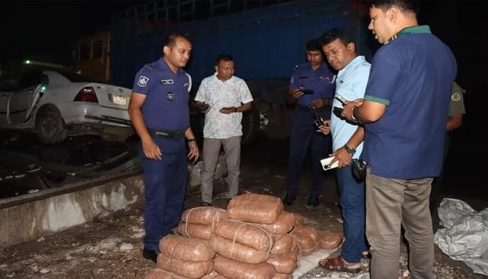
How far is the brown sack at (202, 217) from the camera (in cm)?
290.0
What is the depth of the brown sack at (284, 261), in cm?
271.7
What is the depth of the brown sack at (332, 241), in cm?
339.5
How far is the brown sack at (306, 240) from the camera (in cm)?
326.0
